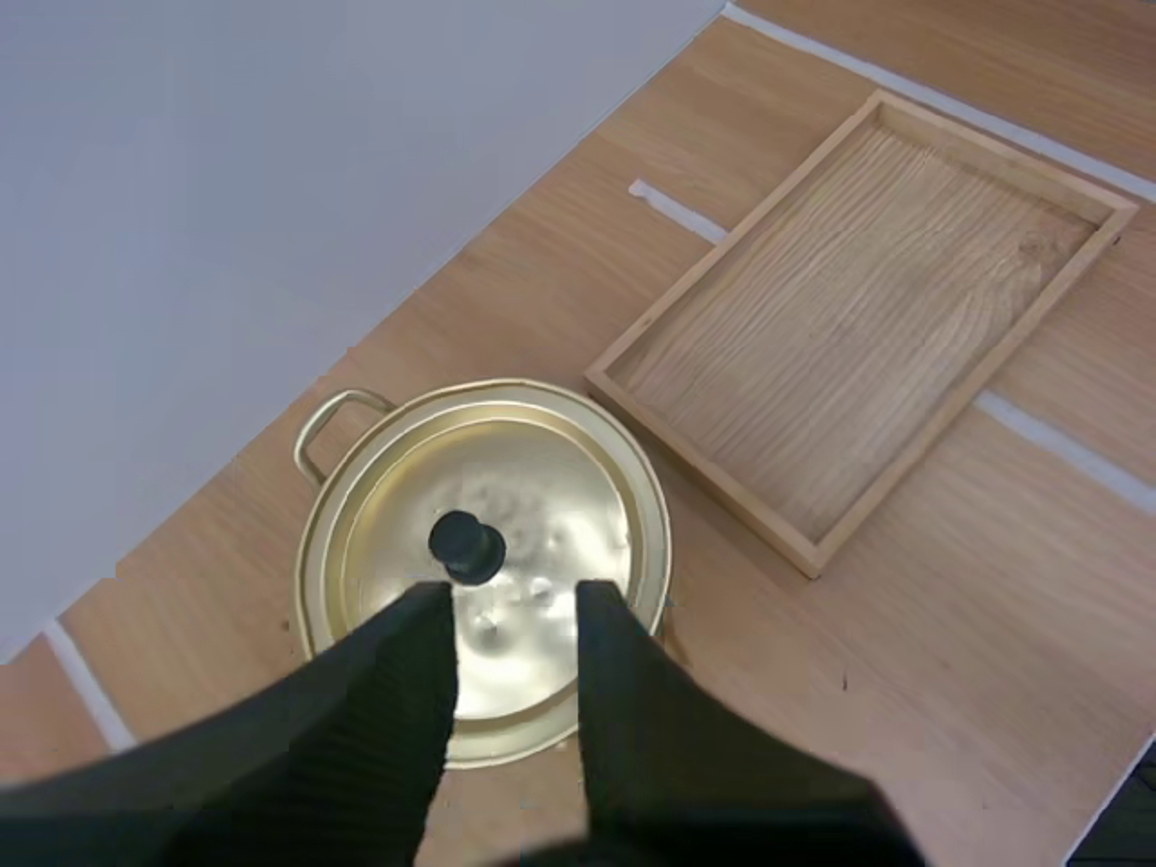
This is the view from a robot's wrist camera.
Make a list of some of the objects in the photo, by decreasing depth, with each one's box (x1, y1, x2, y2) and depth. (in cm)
1. wooden tray: [587, 92, 1136, 578], 38.2 cm
2. gold metal pot: [294, 379, 670, 768], 31.2 cm

